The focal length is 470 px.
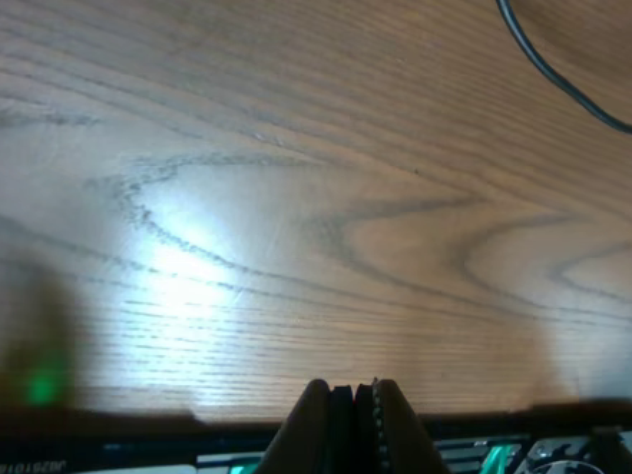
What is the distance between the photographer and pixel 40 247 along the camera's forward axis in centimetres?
23.8

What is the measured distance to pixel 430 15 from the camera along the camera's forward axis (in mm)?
227

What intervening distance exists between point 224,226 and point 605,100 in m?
0.245

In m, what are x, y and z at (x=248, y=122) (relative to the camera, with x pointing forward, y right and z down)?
(0.232, -0.032, -0.056)

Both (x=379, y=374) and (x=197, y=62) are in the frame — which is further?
(x=379, y=374)

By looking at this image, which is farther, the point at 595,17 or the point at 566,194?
the point at 566,194

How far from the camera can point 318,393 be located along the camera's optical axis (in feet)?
0.278

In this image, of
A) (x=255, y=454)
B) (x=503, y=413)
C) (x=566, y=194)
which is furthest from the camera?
(x=503, y=413)

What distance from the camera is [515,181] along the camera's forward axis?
0.954 feet

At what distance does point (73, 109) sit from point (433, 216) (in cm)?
20.0

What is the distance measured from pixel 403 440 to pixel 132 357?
0.254 metres

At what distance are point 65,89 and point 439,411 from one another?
1.169 ft

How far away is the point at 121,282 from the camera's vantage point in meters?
0.258

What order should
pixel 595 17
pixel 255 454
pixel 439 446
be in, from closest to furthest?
1. pixel 595 17
2. pixel 255 454
3. pixel 439 446

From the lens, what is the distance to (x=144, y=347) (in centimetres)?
28.4

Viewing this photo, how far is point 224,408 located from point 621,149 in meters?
0.327

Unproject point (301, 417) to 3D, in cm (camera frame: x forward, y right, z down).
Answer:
(7.5, -0.2, 2.9)

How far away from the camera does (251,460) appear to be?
0.329m

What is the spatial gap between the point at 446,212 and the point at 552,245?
102 mm

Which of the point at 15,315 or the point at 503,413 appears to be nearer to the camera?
the point at 15,315

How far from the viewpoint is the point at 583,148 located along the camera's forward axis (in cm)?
29.2

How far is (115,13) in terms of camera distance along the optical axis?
0.196 m

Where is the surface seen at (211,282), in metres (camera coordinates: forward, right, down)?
(0.272, -0.059, 0.026)
